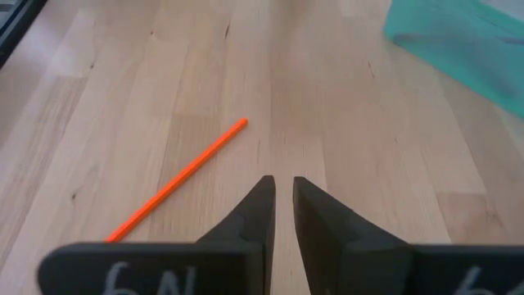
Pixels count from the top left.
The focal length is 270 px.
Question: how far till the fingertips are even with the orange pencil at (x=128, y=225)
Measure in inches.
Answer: Around 2.7 inches to go.

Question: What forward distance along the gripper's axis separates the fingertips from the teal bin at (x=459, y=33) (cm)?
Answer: Approximately 19.3 centimetres.

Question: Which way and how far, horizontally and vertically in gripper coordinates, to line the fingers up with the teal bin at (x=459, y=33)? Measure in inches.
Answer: The in-plane displacement from the gripper axis to the teal bin at (x=459, y=33) amounts to 7.4 inches right and 2.7 inches up.

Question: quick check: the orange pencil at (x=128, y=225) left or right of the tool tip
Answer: Hmm, left.

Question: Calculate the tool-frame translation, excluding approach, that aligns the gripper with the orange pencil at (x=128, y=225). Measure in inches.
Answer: To center the orange pencil at (x=128, y=225) on the tool axis, the gripper moves 4.4 inches left and 2.7 inches down.

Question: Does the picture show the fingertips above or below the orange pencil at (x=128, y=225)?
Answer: The fingertips appear above the orange pencil at (x=128, y=225) in the picture.

